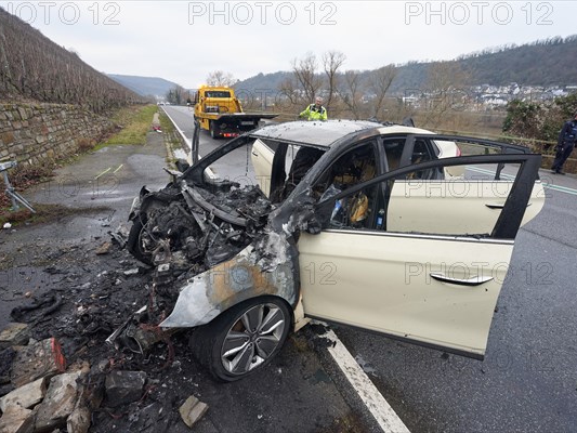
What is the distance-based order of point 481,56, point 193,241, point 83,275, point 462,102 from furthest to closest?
point 481,56
point 462,102
point 83,275
point 193,241

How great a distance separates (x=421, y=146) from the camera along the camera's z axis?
375 cm

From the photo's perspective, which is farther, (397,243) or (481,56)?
(481,56)

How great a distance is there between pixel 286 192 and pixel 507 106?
605 inches

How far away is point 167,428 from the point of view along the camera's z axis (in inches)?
76.5

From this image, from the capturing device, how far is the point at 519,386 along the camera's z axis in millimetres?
2250

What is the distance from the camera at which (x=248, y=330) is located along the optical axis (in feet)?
7.34

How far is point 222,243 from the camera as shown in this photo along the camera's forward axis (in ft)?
7.56

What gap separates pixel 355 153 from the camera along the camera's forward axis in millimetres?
3126

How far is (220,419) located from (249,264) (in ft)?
3.16

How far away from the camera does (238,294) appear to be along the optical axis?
80.4 inches

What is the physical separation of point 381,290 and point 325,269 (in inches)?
15.9

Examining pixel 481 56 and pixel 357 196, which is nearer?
pixel 357 196

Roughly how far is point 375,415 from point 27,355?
7.97ft

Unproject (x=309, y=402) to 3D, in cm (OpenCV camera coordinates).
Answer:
(14, 123, 212)

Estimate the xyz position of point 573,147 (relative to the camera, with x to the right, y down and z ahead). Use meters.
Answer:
(8.72, -2.11, 9.64)

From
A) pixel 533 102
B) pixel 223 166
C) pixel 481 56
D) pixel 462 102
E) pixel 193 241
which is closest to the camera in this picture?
pixel 193 241

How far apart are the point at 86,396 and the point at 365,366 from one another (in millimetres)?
1873

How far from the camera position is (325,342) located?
8.61 ft

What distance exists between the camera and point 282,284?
2204mm

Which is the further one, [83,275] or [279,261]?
[83,275]

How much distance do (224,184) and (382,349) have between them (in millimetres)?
2270

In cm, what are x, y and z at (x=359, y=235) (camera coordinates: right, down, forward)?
(49, 13, 220)
